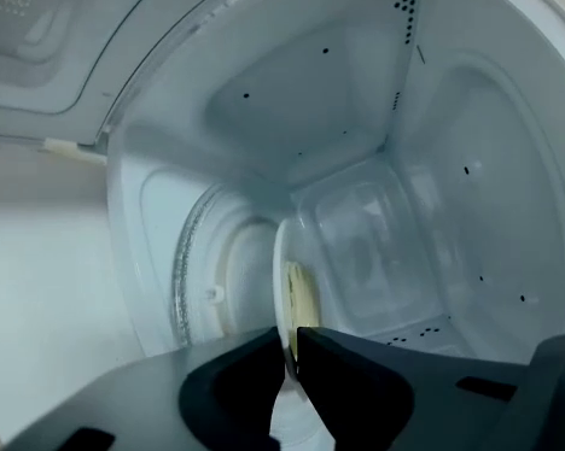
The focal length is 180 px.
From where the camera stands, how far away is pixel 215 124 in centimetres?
11.8

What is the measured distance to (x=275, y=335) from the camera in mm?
86

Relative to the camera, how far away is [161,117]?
91mm

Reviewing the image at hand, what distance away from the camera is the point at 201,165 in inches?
5.33

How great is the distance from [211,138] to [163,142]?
0.04m

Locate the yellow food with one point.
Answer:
(301, 296)

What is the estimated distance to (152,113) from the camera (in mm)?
85

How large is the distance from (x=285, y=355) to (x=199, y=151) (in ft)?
0.49

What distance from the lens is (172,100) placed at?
0.09 meters

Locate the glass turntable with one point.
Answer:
(193,259)

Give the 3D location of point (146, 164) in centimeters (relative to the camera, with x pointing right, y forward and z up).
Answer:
(-8.3, 9.6, 3.9)

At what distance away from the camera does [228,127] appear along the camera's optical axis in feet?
0.41

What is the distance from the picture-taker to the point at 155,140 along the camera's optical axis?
0.10 metres

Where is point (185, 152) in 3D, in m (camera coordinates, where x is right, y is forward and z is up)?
(-0.070, 0.120, 0.053)

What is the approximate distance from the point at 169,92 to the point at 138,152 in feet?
0.13
